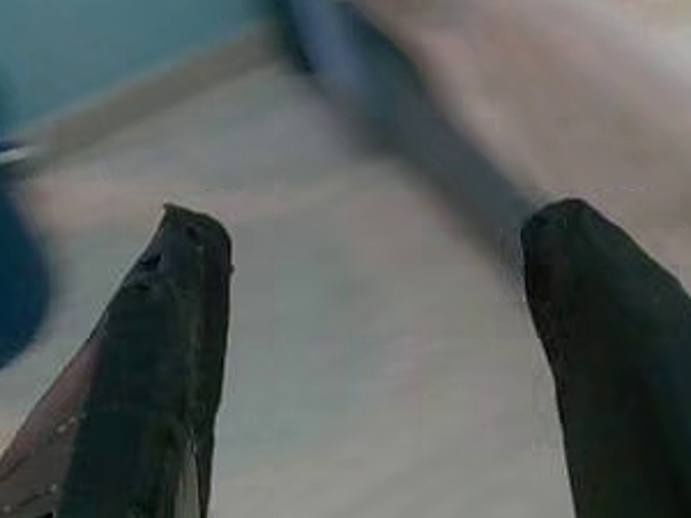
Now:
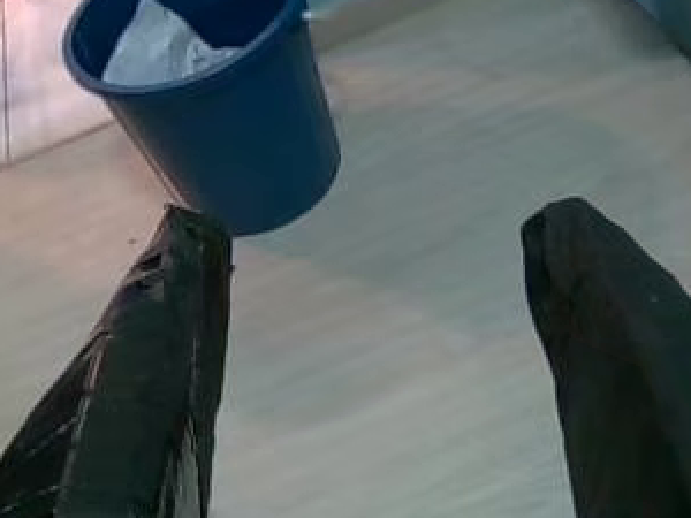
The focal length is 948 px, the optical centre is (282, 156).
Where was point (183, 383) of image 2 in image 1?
on the gripper
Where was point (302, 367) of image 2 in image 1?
out of view
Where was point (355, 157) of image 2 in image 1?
[77, 284]
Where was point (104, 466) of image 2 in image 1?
on the gripper
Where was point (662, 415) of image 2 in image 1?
on the gripper
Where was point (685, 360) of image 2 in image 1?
on the gripper
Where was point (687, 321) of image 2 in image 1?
on the gripper
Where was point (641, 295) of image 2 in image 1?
on the gripper
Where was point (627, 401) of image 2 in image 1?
on the gripper
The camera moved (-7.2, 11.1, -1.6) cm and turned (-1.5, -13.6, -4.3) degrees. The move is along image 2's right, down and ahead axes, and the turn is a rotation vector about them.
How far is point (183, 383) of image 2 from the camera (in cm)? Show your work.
Match in image 1: it moves with the camera, so can't triangulate
Depth by eye ≈ 7.4 cm
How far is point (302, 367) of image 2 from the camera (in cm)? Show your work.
Match in image 1: out of view, so can't triangulate
Depth by eye ≈ 97.5 cm
